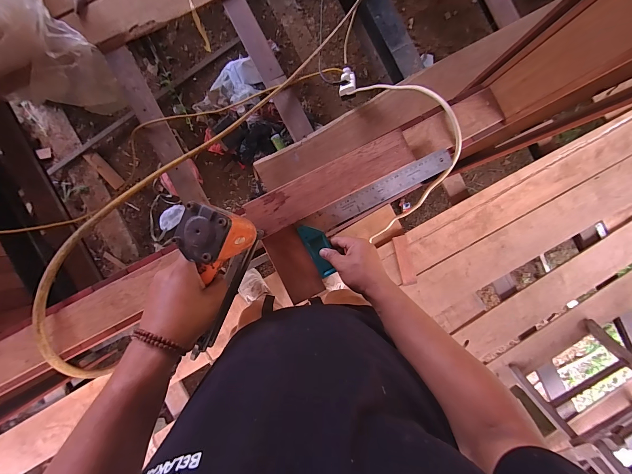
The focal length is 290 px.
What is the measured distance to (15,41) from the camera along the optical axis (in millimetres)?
938

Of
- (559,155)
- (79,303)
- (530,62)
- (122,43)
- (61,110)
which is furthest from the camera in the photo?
(61,110)

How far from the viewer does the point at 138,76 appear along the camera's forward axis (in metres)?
1.101

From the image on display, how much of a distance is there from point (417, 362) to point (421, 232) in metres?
0.966

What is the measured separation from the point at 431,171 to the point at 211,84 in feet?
6.109

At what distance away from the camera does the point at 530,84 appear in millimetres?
476

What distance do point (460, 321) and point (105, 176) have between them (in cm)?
221.0

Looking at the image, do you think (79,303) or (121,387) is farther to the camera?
(79,303)

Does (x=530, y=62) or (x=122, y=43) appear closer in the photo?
(x=530, y=62)

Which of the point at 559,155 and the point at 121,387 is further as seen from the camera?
the point at 559,155

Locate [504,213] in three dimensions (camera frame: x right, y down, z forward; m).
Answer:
(0.828, -0.102, 1.284)

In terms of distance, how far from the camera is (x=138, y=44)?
1.113 meters

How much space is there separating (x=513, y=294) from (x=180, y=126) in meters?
2.092

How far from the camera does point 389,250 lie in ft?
4.141

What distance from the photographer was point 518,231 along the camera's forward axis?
129.7cm

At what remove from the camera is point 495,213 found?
1.288 metres

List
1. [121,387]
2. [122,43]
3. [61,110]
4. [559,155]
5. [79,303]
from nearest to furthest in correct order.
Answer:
[121,387], [79,303], [122,43], [559,155], [61,110]

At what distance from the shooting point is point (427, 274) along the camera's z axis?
128.4 centimetres

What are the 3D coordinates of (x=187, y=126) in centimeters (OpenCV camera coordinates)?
(-82.2, -70.7, 188.2)

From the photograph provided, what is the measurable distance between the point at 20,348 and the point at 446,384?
2.192 feet

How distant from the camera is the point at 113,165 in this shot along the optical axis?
1891 millimetres

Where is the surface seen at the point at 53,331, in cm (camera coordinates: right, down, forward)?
(-44.1, 15.9, 49.3)

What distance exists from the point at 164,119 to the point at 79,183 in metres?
1.219
